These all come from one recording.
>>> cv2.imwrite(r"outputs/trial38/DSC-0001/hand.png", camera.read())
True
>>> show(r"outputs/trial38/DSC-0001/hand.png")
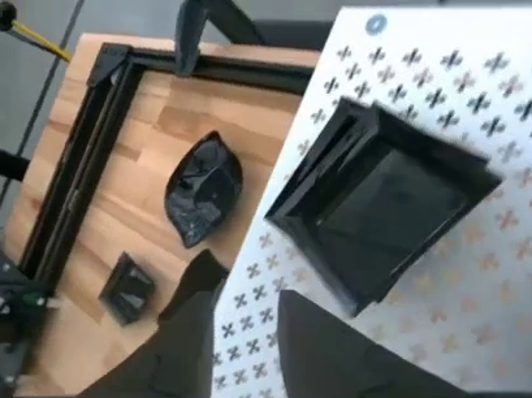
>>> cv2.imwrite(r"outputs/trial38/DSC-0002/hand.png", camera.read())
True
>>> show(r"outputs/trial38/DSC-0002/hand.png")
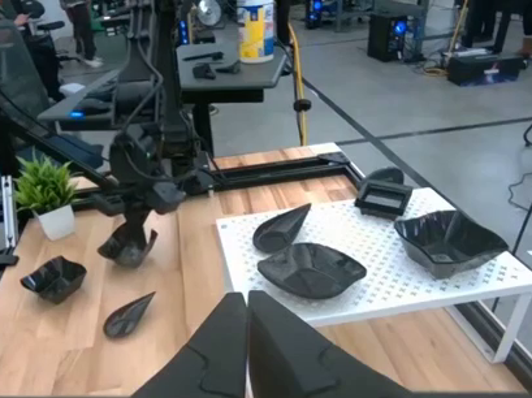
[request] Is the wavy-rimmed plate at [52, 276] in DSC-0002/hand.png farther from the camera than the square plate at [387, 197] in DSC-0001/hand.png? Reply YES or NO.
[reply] YES
